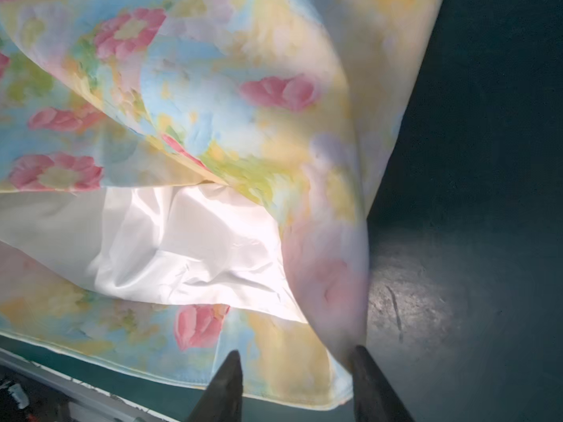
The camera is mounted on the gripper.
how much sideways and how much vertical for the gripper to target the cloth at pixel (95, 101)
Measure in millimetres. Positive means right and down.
-113, -76
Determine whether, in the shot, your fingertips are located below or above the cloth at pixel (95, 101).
below
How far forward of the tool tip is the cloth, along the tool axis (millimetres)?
102
